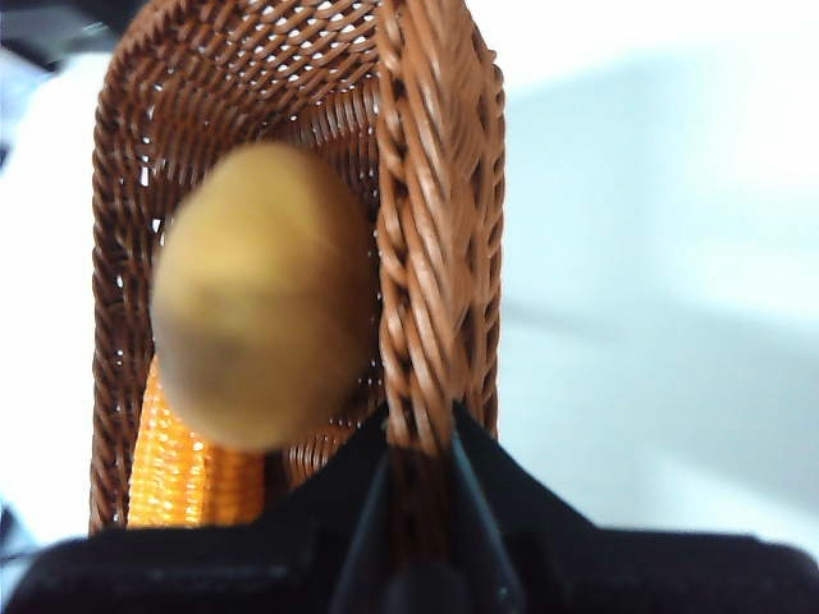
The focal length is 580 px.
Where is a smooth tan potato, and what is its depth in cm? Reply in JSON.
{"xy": [262, 301], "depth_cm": 16.5}
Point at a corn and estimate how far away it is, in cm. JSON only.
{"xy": [188, 482], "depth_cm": 19.2}
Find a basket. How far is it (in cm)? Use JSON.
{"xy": [385, 86], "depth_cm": 11.3}
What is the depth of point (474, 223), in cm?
12.7
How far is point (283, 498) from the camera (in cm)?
8.8
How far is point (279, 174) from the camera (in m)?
0.180
